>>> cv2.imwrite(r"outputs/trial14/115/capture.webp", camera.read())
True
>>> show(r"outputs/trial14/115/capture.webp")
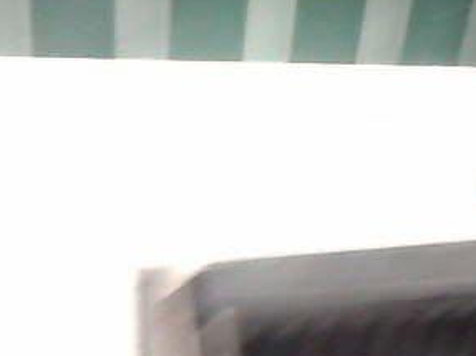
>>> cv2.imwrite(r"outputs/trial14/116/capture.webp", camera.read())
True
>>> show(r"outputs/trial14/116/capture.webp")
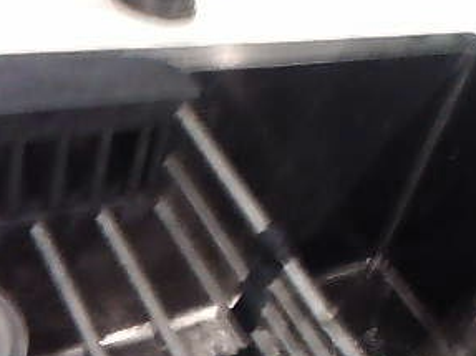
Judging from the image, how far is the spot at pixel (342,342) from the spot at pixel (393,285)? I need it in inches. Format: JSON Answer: {"answer_in": 12.4}
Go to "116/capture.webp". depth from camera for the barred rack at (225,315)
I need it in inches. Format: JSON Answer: {"answer_in": 14.4}
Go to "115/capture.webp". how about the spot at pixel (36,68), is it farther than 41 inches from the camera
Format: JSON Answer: {"answer": false}
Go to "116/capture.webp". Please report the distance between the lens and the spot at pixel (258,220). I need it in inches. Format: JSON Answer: {"answer_in": 13.1}
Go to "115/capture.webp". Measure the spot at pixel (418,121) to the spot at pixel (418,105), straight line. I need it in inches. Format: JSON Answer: {"answer_in": 0.5}
